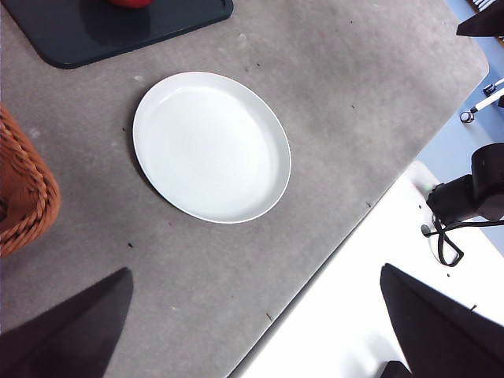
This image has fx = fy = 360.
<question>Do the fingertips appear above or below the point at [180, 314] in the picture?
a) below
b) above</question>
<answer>b)</answer>
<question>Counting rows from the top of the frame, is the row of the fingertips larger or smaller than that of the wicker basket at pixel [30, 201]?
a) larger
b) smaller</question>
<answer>a)</answer>
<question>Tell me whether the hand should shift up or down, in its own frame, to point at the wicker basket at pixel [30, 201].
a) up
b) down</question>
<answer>b)</answer>
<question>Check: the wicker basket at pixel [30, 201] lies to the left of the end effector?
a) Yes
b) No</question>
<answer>a)</answer>
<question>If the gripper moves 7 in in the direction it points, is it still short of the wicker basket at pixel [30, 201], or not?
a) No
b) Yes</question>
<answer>a)</answer>
